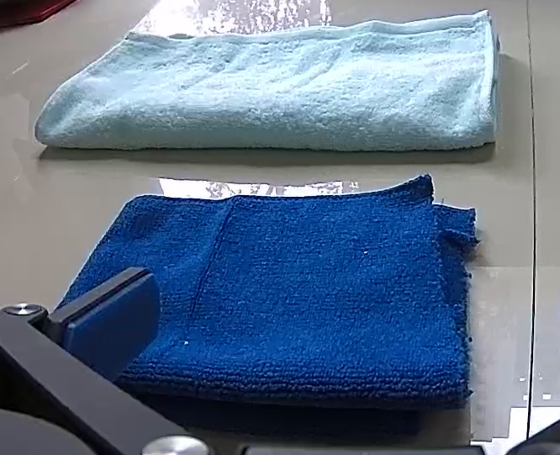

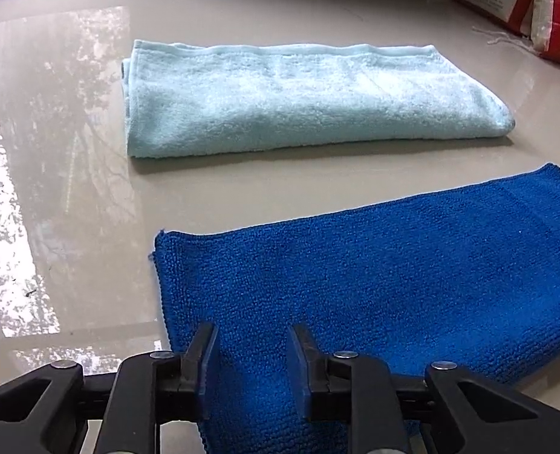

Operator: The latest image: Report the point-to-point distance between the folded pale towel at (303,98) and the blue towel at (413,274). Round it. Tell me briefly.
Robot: They're about 0.14 meters apart.
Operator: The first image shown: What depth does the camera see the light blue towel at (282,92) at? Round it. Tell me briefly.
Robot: Around 0.37 meters.
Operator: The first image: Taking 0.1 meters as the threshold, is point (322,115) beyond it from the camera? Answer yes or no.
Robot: yes
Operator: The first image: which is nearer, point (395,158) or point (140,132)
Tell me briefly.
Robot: Point (395,158) is closer.
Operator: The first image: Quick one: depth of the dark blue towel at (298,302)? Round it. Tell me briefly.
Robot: The camera is 0.25 meters from the dark blue towel at (298,302).
